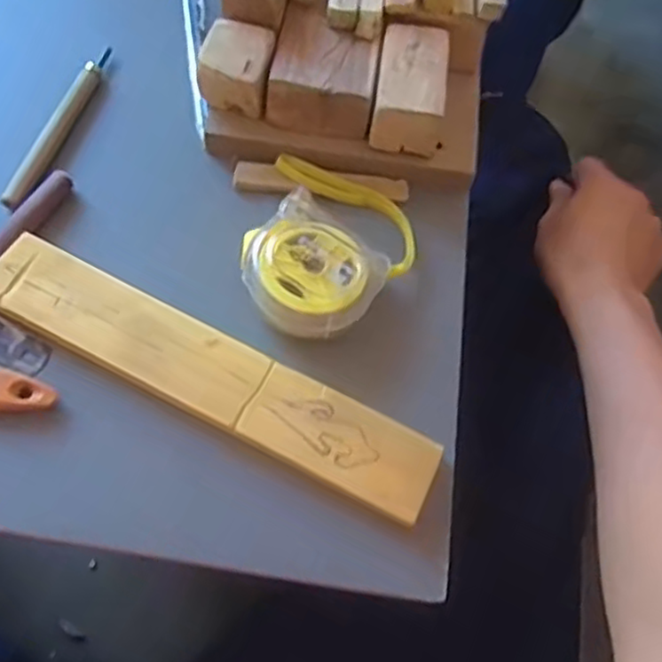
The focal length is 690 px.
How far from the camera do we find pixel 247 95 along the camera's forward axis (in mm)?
373

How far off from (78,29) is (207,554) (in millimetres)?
433

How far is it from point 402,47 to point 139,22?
30.2 cm

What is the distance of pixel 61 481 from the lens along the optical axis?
0.324 meters

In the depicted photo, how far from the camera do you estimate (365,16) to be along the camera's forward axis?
0.377 m

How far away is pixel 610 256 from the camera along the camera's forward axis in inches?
17.07

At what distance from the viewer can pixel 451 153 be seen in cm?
39.7

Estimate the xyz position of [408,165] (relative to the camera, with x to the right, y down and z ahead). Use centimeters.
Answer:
(4.5, -9.6, 39.5)

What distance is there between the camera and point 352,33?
38.1 centimetres

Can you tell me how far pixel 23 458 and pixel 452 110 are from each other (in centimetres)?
29.7

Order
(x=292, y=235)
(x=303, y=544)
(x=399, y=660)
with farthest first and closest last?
1. (x=399, y=660)
2. (x=292, y=235)
3. (x=303, y=544)

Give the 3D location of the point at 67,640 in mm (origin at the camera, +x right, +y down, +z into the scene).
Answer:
(-192, 225, 514)

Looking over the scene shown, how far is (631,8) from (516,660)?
0.805m

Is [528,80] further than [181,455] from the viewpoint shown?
Yes

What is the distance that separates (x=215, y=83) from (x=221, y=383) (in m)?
0.167

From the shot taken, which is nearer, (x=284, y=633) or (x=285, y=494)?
(x=285, y=494)

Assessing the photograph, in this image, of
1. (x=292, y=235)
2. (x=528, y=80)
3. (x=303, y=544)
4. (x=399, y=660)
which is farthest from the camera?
(x=528, y=80)

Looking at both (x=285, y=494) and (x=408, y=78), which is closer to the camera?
(x=285, y=494)

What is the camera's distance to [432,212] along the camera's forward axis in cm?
39.8

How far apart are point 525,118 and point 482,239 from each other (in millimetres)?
208

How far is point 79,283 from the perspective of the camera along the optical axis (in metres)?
0.348

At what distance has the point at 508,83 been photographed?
2.273 ft

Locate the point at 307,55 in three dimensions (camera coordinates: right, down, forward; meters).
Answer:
(-0.013, -0.154, 0.374)
